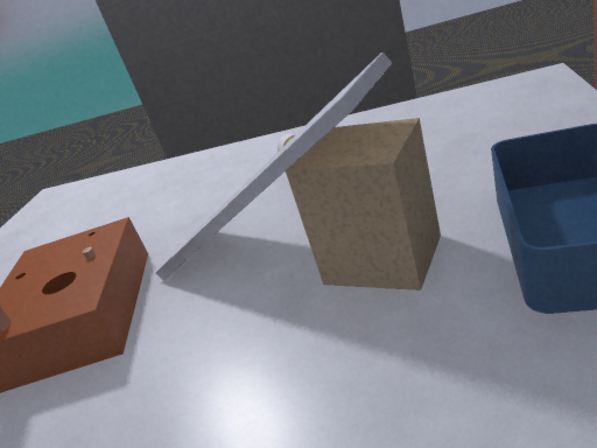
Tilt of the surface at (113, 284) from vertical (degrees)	0
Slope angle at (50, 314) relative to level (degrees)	0
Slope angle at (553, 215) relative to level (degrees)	0
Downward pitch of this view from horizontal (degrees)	29
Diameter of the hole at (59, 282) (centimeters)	2.8
